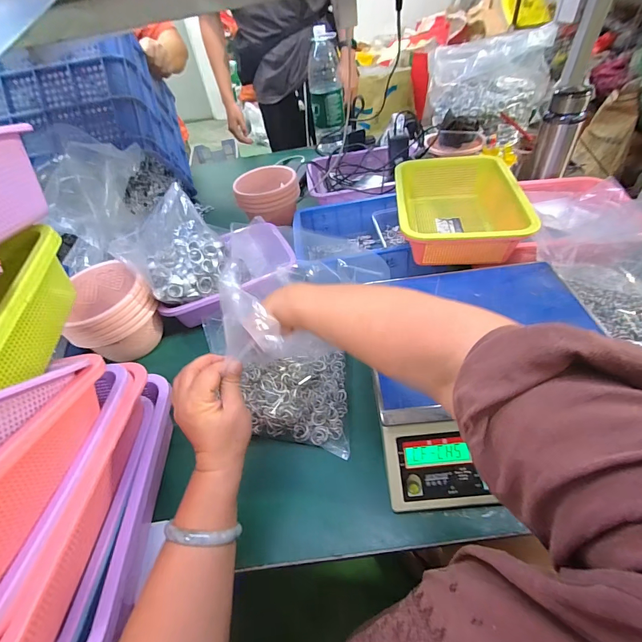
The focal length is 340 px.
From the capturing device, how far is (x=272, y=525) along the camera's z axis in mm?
398

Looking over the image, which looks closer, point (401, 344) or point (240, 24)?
point (401, 344)

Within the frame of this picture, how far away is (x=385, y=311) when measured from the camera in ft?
0.90

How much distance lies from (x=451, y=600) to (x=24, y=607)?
283 mm

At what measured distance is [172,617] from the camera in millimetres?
263

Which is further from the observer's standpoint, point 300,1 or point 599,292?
point 300,1

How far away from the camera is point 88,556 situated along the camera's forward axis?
0.31 meters

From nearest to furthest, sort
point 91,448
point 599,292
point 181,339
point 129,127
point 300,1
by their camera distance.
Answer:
1. point 91,448
2. point 599,292
3. point 181,339
4. point 129,127
5. point 300,1

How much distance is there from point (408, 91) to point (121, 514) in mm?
2792

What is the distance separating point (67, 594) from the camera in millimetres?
287

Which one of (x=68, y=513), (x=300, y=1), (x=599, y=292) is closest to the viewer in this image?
(x=68, y=513)

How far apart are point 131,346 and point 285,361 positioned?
0.28m

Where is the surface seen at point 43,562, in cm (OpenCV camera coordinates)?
(-20.0, 17.4, 24.4)

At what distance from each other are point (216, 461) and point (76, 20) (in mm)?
495

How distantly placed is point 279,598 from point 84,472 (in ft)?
2.85

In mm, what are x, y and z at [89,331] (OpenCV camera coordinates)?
(-343, 16, 502)

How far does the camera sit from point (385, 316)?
0.903ft

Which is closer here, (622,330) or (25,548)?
(25,548)

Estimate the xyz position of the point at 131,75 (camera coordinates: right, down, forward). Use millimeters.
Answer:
(-390, -505, 694)

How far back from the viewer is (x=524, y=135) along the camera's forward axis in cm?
79.9

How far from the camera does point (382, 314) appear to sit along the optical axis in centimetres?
27.7

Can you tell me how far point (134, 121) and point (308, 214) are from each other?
399mm

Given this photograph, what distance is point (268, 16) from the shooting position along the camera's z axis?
1.05 metres
